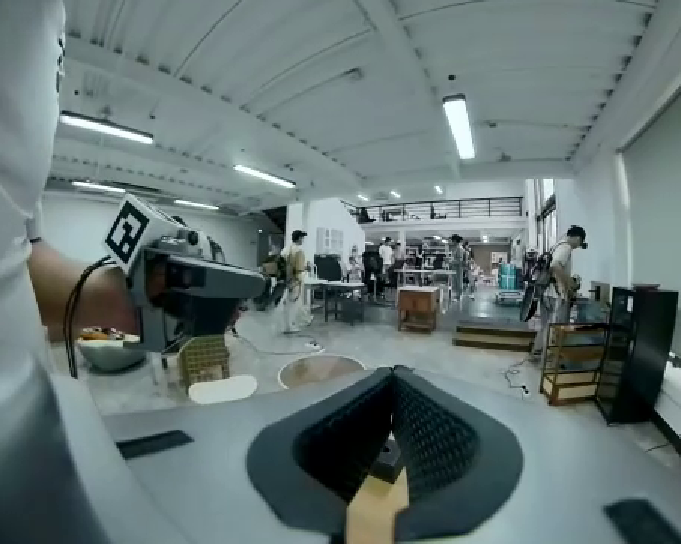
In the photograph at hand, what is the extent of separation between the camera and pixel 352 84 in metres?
1.79

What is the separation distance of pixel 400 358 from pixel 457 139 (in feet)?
8.87

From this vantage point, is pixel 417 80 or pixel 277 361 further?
pixel 277 361

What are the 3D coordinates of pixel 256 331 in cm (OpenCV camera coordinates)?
(-146.5, 101.9, 391.2)

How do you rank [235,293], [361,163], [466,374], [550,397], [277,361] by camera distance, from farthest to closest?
1. [361,163]
2. [277,361]
3. [466,374]
4. [550,397]
5. [235,293]

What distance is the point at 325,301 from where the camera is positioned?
4659 mm

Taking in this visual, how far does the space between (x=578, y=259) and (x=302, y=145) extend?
4.61m

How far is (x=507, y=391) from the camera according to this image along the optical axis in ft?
5.40

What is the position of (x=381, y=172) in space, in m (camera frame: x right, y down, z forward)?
(0.710, -1.884, 3.958)

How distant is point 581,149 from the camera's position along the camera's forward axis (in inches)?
67.65

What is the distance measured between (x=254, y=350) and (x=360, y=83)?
3398mm

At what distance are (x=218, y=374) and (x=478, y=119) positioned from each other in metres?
3.98

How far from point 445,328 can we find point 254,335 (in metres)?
3.24

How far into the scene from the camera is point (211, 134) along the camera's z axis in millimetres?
2735

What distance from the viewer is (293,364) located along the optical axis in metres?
1.75

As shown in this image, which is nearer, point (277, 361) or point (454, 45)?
point (454, 45)

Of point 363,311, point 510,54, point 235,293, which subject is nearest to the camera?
point 235,293

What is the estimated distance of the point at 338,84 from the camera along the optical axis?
5.932ft

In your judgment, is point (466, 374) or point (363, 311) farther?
point (363, 311)

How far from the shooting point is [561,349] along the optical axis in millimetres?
1367

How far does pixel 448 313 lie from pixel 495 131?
3.12 m

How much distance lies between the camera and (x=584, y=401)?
1.11 m

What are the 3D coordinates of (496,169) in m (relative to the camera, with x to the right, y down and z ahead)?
(2.466, -1.675, 2.841)
